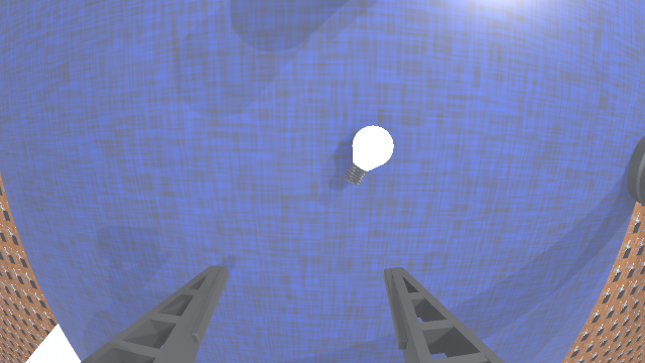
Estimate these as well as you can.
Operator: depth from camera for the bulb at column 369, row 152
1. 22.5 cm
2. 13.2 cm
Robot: 1.
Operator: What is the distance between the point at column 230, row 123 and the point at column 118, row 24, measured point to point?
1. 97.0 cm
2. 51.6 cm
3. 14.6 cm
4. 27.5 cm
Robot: 3.
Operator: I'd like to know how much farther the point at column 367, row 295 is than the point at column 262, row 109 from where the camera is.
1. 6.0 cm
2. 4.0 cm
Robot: 1.
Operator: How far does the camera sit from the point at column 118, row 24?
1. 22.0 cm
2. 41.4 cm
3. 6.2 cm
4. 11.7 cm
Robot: 1.
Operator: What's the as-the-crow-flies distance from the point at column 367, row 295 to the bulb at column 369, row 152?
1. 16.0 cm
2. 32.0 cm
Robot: 1.
